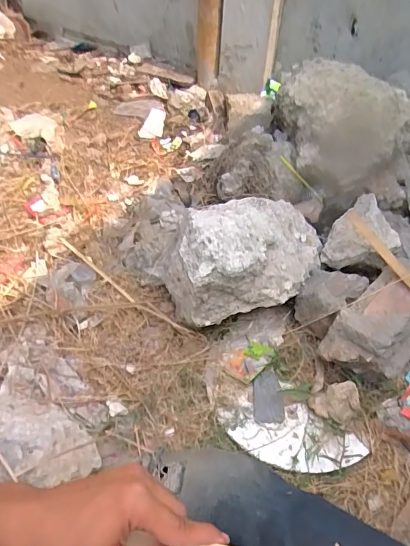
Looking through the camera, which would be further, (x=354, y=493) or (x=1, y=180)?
(x=1, y=180)

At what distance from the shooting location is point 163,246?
3.328 feet

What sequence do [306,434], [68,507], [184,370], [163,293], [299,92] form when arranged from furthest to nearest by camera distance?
[299,92], [163,293], [184,370], [306,434], [68,507]

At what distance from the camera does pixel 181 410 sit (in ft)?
2.680

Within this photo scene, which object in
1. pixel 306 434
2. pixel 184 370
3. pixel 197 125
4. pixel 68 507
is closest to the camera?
pixel 68 507

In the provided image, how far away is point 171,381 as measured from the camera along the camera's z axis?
0.856m

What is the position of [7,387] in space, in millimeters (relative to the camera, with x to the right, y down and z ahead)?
(-372, 221, 829)

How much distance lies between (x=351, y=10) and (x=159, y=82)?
655mm

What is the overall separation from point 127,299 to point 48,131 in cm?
66.9

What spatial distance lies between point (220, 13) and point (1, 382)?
1282 millimetres

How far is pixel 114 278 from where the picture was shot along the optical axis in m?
1.017

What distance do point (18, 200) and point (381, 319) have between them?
941 millimetres

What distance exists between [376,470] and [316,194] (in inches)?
27.27

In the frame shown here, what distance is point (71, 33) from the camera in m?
1.712

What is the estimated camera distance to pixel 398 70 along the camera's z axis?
50.55 inches

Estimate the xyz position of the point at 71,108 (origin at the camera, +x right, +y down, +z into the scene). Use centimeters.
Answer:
(-42.3, -52.4, 145.8)

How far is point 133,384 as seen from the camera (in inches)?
34.03

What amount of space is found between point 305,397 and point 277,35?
1.175 metres

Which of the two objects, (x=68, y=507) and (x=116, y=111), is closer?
(x=68, y=507)

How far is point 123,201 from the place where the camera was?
119.6 centimetres

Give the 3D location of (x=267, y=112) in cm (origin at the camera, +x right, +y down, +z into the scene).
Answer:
(19.5, -47.8, 130.8)

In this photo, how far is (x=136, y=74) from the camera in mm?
1553

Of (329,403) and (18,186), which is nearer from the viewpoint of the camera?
(329,403)
